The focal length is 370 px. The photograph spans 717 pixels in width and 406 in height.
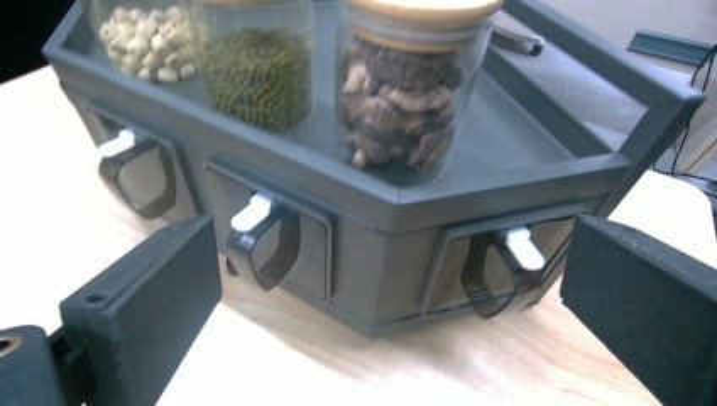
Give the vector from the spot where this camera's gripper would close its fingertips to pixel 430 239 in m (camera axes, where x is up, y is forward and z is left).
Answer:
(-0.010, 0.057, -0.024)

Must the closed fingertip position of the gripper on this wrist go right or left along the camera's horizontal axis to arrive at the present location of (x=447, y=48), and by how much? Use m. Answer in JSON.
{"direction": "right", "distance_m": 0.023}

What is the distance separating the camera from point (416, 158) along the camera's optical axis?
168 millimetres

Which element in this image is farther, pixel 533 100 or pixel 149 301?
pixel 533 100

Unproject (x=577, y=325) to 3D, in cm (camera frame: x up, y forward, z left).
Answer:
(-8.8, 26.3, -15.8)

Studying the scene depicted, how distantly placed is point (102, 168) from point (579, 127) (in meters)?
0.27

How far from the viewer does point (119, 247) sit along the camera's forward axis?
296mm

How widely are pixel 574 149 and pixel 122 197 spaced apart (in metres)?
0.27

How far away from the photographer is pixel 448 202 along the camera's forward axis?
0.500 feet

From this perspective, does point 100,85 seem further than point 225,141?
Yes

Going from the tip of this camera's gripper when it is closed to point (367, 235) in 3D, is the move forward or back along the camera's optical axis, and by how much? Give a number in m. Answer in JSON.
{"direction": "forward", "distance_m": 0.054}

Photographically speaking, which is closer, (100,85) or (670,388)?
(670,388)

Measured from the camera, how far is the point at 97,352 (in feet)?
0.19

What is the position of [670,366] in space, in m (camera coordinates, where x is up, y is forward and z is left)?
(-0.030, 0.066, -0.057)

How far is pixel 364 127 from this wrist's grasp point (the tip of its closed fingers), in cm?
6.3

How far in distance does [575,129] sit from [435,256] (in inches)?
4.19

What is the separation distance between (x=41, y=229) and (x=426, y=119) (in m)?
0.34

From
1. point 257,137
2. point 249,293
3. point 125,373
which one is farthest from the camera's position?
point 249,293

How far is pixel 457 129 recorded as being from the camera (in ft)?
0.57

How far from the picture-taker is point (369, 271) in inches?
7.17

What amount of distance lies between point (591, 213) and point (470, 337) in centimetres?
11.5

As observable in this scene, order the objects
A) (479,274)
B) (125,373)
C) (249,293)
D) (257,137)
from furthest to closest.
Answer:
(249,293) > (479,274) > (257,137) > (125,373)

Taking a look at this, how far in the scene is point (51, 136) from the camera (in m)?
0.39

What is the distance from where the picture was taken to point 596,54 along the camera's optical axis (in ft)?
0.58

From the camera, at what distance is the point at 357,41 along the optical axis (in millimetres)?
139

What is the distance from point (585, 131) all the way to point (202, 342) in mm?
266

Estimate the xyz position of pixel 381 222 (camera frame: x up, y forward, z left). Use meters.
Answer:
(-0.008, 0.156, -0.010)
